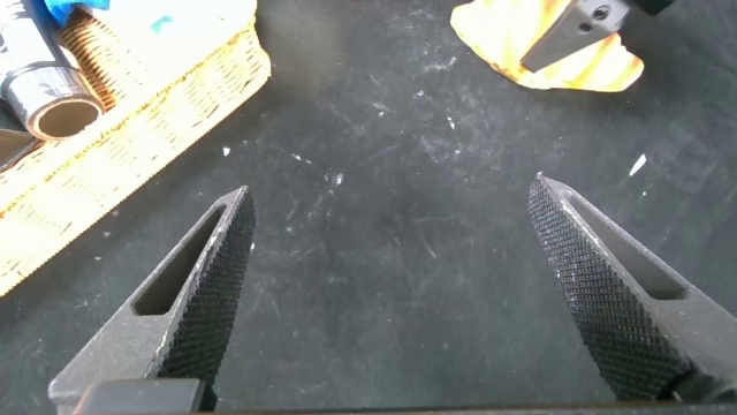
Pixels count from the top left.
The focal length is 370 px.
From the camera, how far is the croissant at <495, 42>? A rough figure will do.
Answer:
Around 30 centimetres.
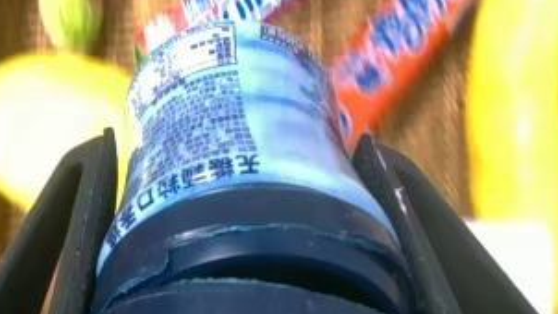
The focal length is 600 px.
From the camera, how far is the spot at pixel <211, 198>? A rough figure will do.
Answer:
Around 8 centimetres.
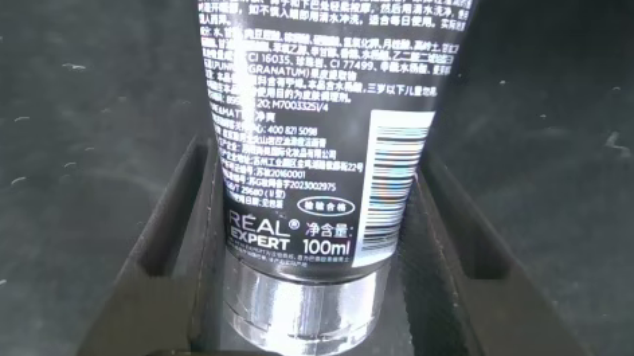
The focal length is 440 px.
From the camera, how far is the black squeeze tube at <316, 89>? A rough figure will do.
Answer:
Around 9 centimetres.
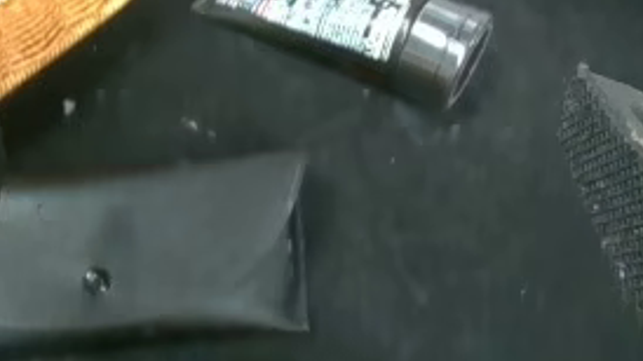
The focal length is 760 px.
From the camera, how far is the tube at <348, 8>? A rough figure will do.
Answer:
Around 34 centimetres.
